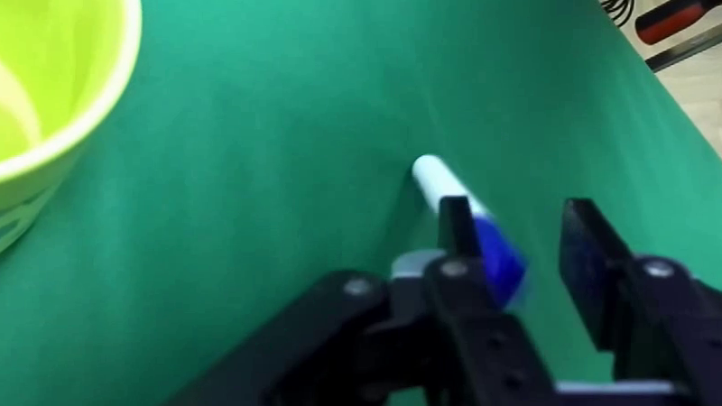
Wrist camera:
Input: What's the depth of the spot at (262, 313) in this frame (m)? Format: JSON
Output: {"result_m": 0.238}
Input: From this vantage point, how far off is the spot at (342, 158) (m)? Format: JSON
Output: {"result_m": 0.275}
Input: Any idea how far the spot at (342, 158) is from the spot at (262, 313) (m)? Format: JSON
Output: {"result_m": 0.073}
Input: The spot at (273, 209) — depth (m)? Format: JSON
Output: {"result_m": 0.251}
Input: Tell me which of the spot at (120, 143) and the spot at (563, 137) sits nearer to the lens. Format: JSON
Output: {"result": "spot at (120, 143)"}
